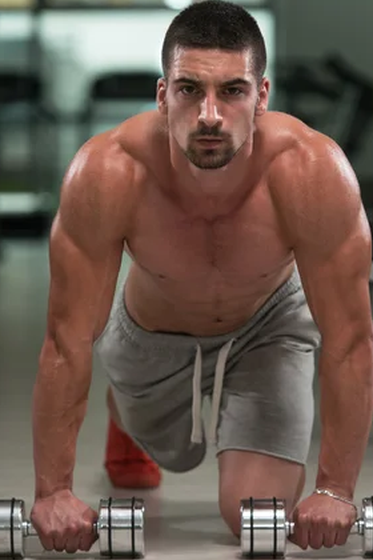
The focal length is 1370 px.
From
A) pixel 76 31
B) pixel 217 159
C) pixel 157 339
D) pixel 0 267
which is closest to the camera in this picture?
pixel 217 159

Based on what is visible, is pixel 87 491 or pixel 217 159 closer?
pixel 217 159

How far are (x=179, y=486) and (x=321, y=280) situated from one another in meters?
0.84

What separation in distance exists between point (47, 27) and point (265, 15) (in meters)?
1.84

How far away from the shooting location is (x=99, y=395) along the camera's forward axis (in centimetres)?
397

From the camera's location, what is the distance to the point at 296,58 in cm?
1141

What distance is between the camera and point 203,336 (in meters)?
2.42

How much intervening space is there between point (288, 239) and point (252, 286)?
17 cm

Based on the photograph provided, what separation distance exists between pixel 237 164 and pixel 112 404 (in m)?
0.78

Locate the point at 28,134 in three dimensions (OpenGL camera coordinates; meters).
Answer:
(-1.29, 1.19, -11.16)

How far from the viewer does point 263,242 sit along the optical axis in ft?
7.10

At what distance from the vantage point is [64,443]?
7.04 ft

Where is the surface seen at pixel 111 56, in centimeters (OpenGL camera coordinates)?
(-63, 186, -1138)

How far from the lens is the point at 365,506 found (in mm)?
2150

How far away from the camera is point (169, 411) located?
2496 mm

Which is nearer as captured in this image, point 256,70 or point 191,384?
point 256,70

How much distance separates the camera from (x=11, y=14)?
37.1 feet

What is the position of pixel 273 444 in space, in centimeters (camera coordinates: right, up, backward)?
(15, -29, -238)

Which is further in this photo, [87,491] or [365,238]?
[87,491]

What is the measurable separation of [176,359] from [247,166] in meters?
0.48

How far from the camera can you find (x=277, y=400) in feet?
7.89

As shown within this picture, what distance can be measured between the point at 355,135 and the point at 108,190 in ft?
21.9

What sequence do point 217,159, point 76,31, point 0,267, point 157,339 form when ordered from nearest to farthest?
point 217,159
point 157,339
point 0,267
point 76,31
